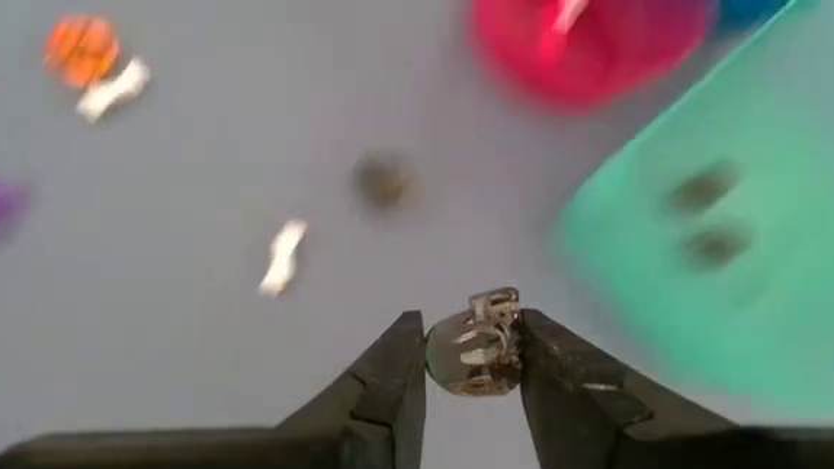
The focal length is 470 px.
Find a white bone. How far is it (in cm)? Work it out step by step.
Location: (108, 93)
Edge pixels: (79, 114), (147, 68)
Size in pixels = √((147 - 79)² + (114 - 68)²) = 82 px
Real size ≈ 3.4 cm
Distance = focal length × real size / size in pixels = 470 × 3.4 / 82 = 19.5 cm
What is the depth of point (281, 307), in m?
0.196
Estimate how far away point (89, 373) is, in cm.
17.6
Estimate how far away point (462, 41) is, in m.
0.242
